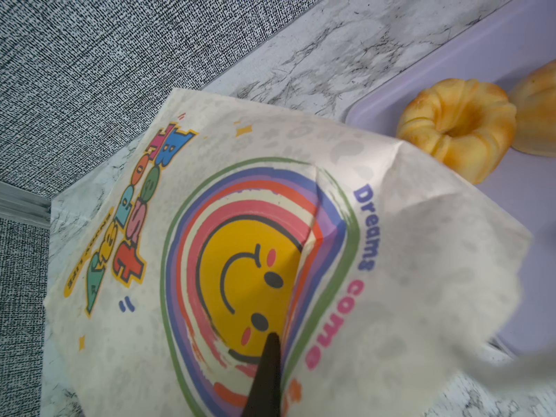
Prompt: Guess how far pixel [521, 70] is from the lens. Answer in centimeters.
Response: Pixel [521, 70] is at a depth of 23.0 centimeters.

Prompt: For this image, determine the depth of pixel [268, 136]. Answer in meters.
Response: From the viewpoint of this photo, pixel [268, 136] is 0.112 meters away.

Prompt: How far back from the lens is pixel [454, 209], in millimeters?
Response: In camera coordinates, pixel [454, 209] has a depth of 64 millimeters.

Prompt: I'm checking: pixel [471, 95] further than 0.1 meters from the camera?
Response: yes

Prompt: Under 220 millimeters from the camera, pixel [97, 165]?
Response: no

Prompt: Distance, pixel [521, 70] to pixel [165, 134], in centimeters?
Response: The Euclidean distance from pixel [521, 70] to pixel [165, 134] measures 33.0 centimeters.

